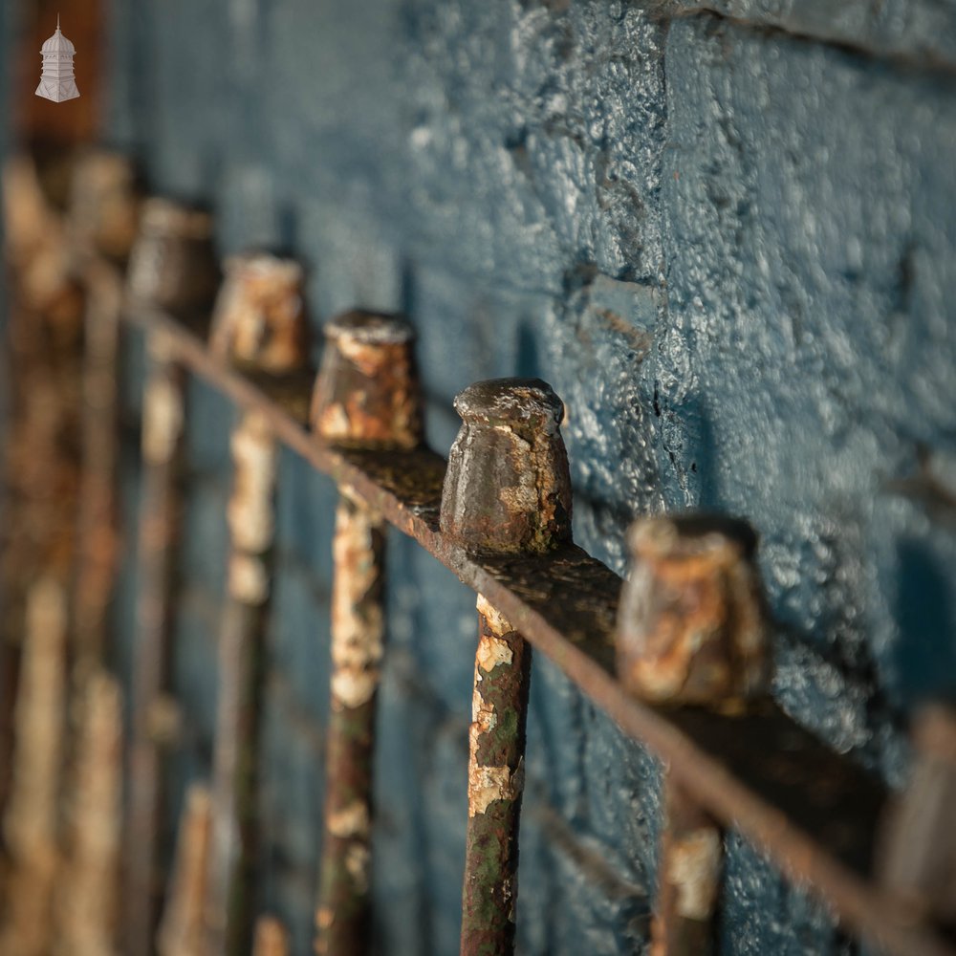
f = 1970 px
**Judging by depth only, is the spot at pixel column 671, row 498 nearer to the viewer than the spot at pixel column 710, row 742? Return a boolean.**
false

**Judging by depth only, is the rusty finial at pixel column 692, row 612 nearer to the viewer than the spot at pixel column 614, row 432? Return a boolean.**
true

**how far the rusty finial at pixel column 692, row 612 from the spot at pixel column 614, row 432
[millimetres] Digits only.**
155

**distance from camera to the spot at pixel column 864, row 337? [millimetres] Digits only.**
544

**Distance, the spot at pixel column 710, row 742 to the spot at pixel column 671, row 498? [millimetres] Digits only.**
135

